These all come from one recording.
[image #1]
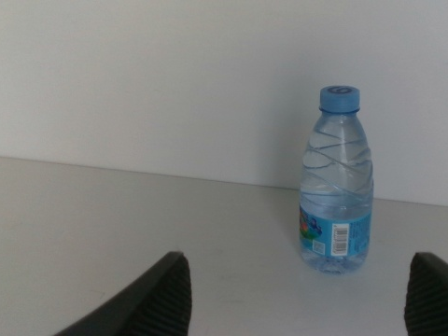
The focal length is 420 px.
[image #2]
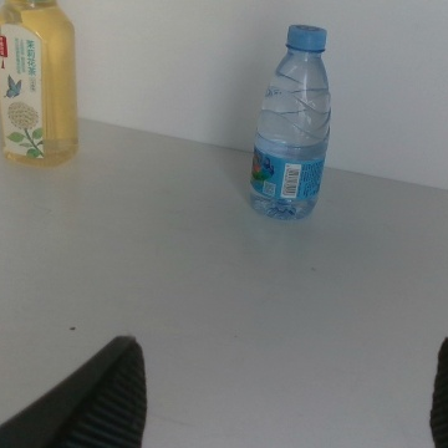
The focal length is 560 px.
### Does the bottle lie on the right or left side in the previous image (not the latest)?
Right.

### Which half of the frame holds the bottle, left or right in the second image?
Right.

